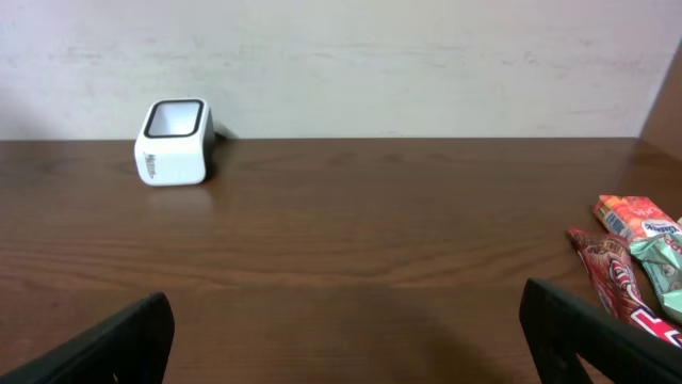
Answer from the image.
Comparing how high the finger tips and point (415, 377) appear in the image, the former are higher.
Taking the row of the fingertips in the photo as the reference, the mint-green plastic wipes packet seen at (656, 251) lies above it.
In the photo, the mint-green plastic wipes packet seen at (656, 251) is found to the right of the gripper.
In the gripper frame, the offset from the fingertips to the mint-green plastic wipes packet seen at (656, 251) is 30.0 cm right, 11.5 cm down and 20.1 cm forward.
